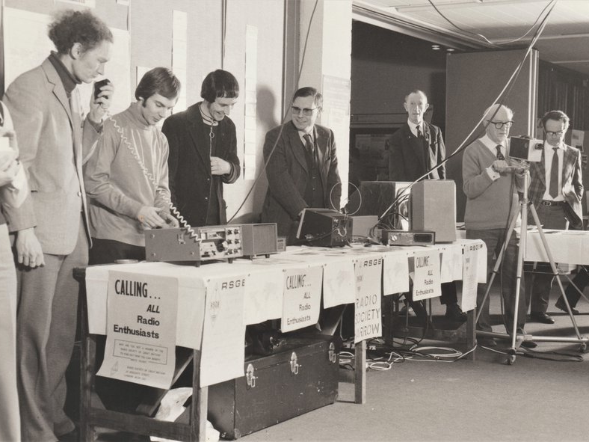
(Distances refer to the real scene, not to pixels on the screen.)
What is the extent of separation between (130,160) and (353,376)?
168 centimetres

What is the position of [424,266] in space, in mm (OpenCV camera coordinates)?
(694, 243, 4321)

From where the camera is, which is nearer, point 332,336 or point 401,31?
point 332,336

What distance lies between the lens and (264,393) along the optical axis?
134 inches

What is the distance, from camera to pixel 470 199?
555 cm

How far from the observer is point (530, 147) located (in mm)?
4947

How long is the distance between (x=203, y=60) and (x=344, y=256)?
1637 mm

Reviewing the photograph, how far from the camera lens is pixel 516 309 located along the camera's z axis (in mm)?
4993

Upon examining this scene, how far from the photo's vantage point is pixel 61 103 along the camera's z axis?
3.03 meters

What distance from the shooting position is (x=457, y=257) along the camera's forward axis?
4665mm

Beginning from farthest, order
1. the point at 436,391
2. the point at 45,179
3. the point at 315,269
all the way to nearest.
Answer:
the point at 436,391 → the point at 315,269 → the point at 45,179

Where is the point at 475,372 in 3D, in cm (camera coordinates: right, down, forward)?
(102, 86, 460)

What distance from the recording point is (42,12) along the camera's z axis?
11.8 feet

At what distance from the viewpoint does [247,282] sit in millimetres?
3060

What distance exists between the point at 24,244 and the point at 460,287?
14.9 ft

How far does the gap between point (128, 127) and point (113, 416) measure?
1.20 m

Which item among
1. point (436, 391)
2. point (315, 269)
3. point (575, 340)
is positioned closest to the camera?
point (315, 269)

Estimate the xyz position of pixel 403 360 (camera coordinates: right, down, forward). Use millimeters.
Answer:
(652, 833, 4868)

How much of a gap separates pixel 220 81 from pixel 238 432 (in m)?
1.71

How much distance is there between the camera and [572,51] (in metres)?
10.4

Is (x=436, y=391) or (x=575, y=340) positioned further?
(x=575, y=340)

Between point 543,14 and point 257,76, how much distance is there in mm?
3917

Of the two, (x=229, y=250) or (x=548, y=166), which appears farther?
(x=548, y=166)
